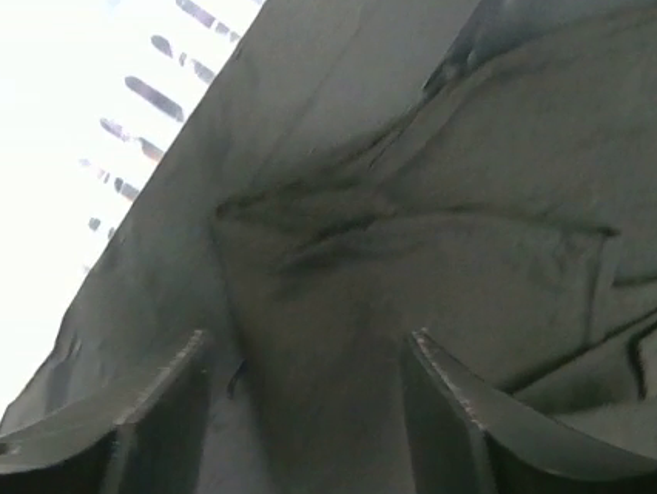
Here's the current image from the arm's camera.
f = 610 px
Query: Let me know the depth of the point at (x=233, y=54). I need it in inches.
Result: 5.5 inches
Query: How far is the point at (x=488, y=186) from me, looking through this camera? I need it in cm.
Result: 16.4 centimeters
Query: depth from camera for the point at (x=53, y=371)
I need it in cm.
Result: 14.3 centimeters
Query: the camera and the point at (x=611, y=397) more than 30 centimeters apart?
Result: no
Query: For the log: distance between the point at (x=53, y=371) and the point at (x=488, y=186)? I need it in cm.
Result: 12.1 centimeters
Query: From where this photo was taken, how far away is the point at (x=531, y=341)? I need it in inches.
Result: 7.1 inches
